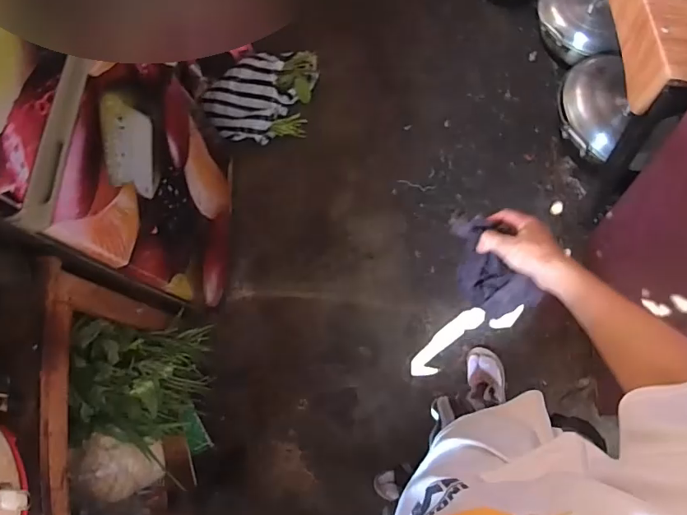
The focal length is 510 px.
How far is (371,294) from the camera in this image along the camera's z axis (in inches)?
59.04

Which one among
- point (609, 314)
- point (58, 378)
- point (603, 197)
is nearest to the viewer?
point (609, 314)

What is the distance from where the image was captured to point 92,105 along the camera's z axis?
83.9cm

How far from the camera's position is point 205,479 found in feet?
4.060

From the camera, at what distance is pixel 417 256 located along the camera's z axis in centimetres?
152.0

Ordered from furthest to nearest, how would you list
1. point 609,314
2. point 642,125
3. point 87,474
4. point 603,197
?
point 603,197
point 87,474
point 642,125
point 609,314

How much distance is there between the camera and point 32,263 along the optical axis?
73.8 cm

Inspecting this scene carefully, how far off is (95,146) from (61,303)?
0.978 ft

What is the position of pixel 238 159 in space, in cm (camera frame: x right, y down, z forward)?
(-35.0, -32.1, 163.3)

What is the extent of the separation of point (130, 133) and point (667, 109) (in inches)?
43.20

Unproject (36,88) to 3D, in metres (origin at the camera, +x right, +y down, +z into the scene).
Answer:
(-0.509, -0.263, 0.687)

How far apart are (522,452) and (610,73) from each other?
1297mm

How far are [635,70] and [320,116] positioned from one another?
3.551 feet

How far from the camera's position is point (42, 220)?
739 mm

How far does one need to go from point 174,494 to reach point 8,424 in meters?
0.653

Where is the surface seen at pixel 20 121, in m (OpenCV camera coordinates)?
(-0.505, -0.198, 0.650)

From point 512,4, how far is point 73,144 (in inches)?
65.70

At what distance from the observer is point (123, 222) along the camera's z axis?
0.951 meters

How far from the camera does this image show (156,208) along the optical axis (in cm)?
110.8

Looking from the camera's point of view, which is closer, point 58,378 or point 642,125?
point 58,378

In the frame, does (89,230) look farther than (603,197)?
No

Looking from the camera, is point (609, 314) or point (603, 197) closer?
point (609, 314)

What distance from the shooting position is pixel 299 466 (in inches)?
51.35
